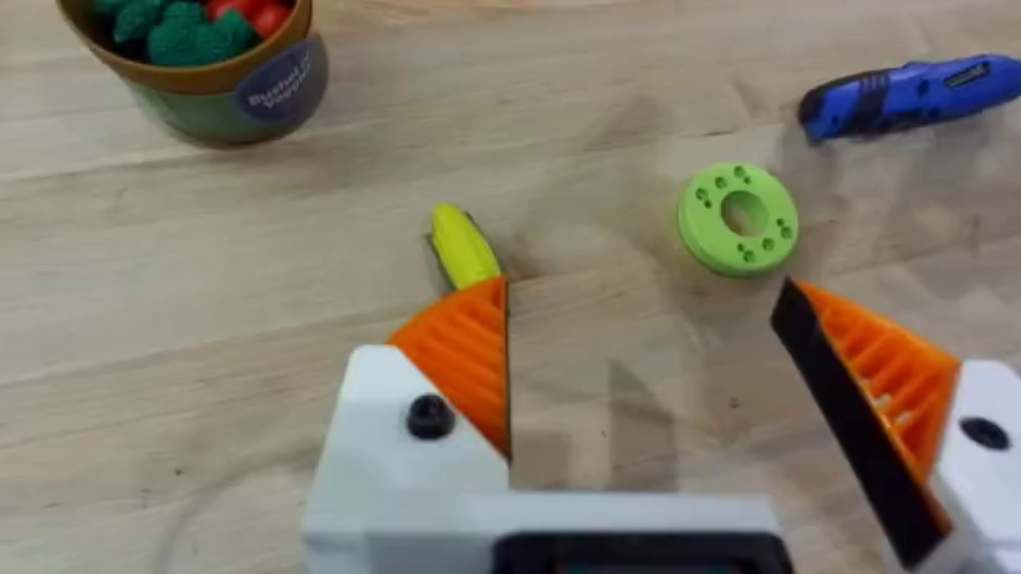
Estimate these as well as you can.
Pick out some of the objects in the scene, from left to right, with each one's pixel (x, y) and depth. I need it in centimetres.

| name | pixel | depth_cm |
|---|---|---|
| green toy broccoli | [173, 32] | 34.3 |
| toy vegetable basket | [265, 91] | 36.9 |
| green plastic ring | [769, 238] | 43.7 |
| blue cordless screwdriver | [871, 102] | 46.5 |

